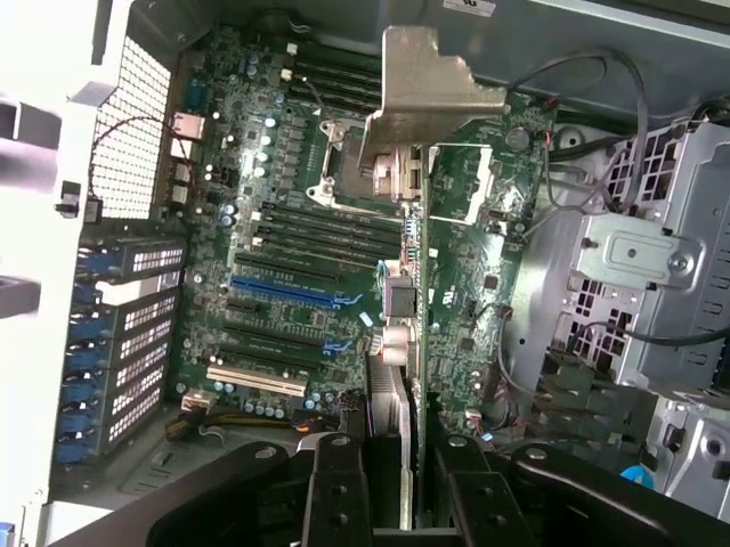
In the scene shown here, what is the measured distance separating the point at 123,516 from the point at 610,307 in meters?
0.37

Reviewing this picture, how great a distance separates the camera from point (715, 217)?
31.5 centimetres

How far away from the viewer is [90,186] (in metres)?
0.26

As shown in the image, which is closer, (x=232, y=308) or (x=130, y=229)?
(x=130, y=229)

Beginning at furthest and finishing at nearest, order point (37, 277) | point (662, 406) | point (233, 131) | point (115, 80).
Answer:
point (37, 277)
point (233, 131)
point (662, 406)
point (115, 80)

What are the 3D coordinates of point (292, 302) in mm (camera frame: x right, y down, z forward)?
(-62, 20, 393)

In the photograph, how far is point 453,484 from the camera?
8.9 centimetres

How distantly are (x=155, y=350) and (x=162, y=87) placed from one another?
202 millimetres

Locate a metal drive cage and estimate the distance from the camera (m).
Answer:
(639, 262), 0.316 m

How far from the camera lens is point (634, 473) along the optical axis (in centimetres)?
30.5

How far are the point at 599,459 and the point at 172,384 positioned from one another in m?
0.35

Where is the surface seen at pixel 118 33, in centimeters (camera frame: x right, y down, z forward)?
(-13.3, -13.3, 24.0)

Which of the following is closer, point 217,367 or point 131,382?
point 131,382

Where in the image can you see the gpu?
[402, 343]

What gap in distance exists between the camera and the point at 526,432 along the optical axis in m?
0.36

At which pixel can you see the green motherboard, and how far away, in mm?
(245, 171), 380 mm

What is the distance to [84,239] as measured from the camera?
10.24 inches

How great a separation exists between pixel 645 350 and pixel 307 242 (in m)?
0.27

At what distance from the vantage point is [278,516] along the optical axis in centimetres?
9.7

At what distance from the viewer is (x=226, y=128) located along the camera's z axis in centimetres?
37.6

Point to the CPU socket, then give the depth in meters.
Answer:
[343, 160], 0.379 meters
